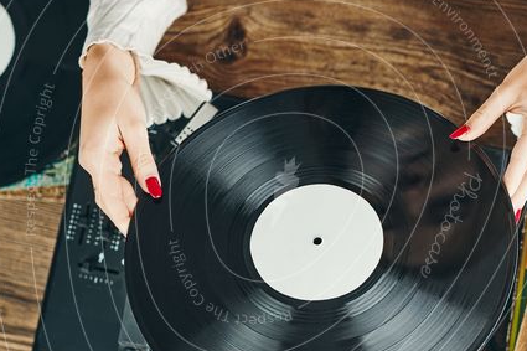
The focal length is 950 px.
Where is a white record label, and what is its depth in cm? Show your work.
Pixel: (316, 242)
Endpoints: (251, 253), (382, 231)
Size in pixels = sqrt((382 - 251)^2 + (253 - 231)^2) = 133 px
Physical size ≈ 10.2 cm
Distance = focal length * physical size / size in pixels = 950 * 10.2 / 133 = 72.9 cm
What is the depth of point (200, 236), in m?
0.729
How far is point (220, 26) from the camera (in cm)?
87.7
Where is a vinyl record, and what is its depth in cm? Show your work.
Pixel: (323, 254)
Endpoints: (129, 292), (512, 221)
Size in pixels = sqrt((512 - 129)^2 + (292 - 221)^2) = 390 px
Physical size ≈ 29.5 cm
Distance = focal length * physical size / size in pixels = 950 * 29.5 / 390 = 71.9 cm
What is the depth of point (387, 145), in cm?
71.3
